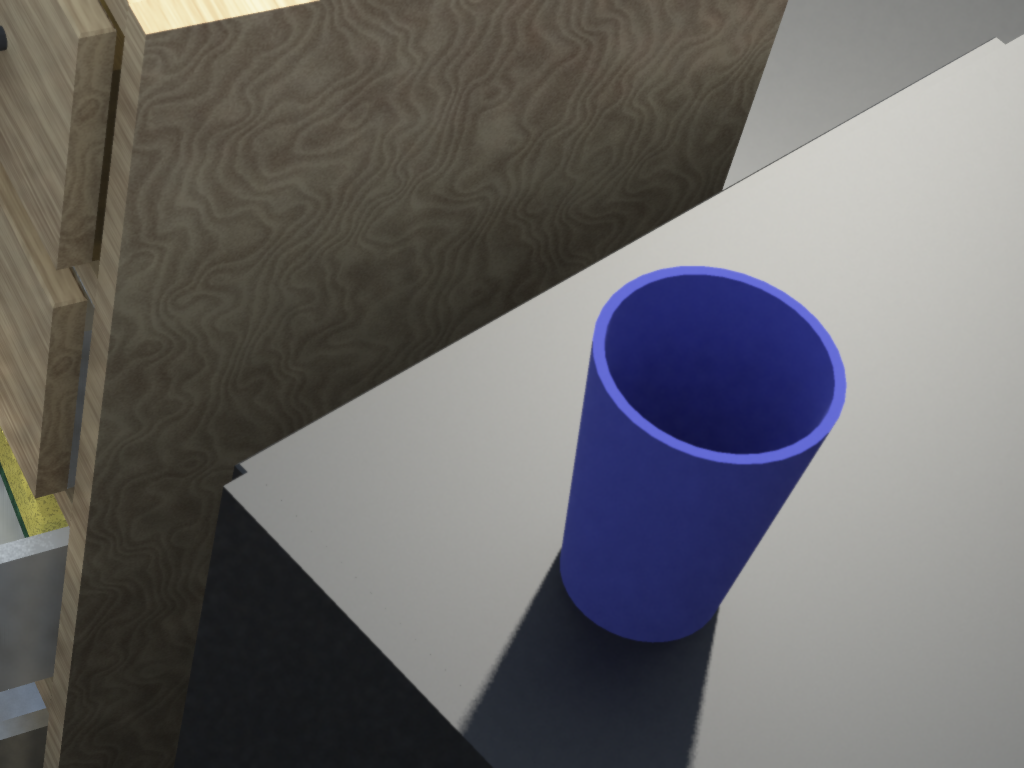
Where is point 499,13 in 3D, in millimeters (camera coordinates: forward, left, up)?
(864, 4, 115)

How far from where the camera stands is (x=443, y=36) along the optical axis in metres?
0.860

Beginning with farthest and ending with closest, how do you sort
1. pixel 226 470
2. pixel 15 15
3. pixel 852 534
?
pixel 226 470
pixel 15 15
pixel 852 534

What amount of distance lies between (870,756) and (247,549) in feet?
0.588

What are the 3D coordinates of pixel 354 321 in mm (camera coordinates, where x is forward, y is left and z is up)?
(953, 54, 21)

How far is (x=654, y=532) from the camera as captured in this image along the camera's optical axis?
0.711m

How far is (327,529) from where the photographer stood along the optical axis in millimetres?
759

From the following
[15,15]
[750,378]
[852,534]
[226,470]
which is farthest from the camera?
[226,470]

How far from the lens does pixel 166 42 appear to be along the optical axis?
0.804 meters

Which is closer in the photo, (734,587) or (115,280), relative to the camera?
(734,587)

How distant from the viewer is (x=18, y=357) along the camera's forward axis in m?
0.955

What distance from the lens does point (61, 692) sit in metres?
1.056

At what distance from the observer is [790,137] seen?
1558 mm

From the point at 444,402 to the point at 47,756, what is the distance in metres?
0.371

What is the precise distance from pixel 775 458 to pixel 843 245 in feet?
0.653

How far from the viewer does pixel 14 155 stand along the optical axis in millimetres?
902

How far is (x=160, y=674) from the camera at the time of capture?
3.509 feet

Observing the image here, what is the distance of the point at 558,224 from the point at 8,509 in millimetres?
290

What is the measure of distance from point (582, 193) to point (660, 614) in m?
0.251

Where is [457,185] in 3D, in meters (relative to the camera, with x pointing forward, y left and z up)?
(0.921, 0.018, 0.066)

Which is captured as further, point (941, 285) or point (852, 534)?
point (941, 285)

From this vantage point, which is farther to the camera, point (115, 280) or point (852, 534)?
point (115, 280)

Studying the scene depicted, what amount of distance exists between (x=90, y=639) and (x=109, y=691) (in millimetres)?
41
